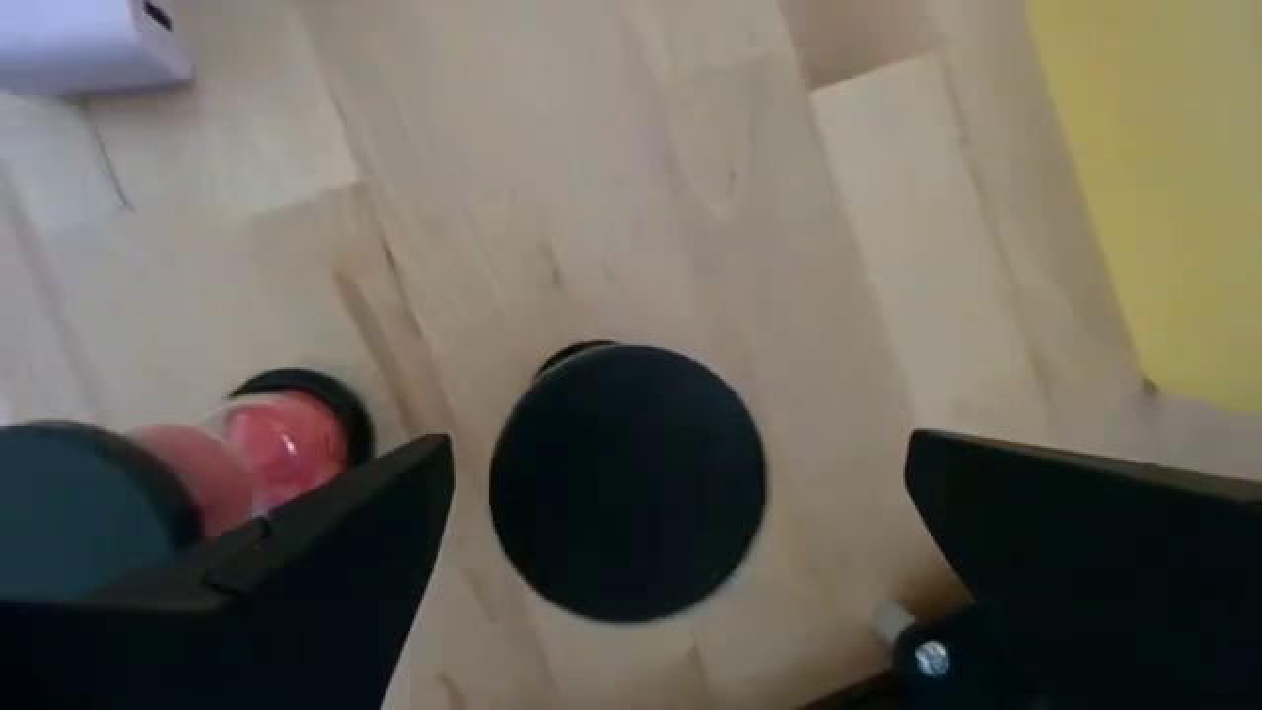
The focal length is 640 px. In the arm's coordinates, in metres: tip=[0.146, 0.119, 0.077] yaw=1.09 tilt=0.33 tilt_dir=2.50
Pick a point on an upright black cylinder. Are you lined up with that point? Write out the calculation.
Upright black cylinder: pixel (630, 484)
Spot straight below the gripper: (689, 463)
Offset right in the image ~ -0.011 m
Offset up in the image ~ -0.001 m
Image right, in the arm's axes = (cos(yaw), sin(yaw)) = (cos(1.09), sin(1.09)) = (0.462, 0.887)
Image up, in the arm's axes = (-sin(yaw), cos(yaw)) = (-0.887, 0.462)
Move = offset right * image right + offset up * image up = -0.011 * (0.462, 0.887) + (-0.001) * (-0.887, 0.462) = (-0.004, -0.010) m
New position = tip + move = (0.146, 0.119) + (-0.004, -0.010) = (0.142, 0.109) m
Length of the move = sqrt((-0.004)**2 + (-0.010)**2) = 0.011 m
Lined up (within 0.02 m)? 0.011 < 0.02, so yes
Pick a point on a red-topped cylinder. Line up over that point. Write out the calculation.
Red-topped cylinder: pixel (277, 444)
Spot straight below the gripper: (689, 463)
Offset right in the image ~ -0.094 m
Offset up in the image ~ -0.006 m (measured parallel to the ground, though from here the point appears above the landing spot)
Image right, in the arm's axes = (cos(yaw), sin(yaw)) = (cos(1.09), sin(1.09)) = (0.462, 0.887)
Image up, in the arm's axes = (-sin(yaw), cos(yaw)) = (-0.887, 0.462)
Move = offset right * image right + offset up * image up = -0.094 * (0.462, 0.887) + (-0.006) * (-0.887, 0.462) = (-0.038, -0.086) m
New position = tip + move = (0.146, 0.119) + (-0.038, -0.086) = (0.108, 0.033) m
Length of the move = sqrt((-0.038)**2 + (-0.086)**2) = 0.094 m
Lined up already (within 0.02 m)? 0.094 >= 0.02, so no
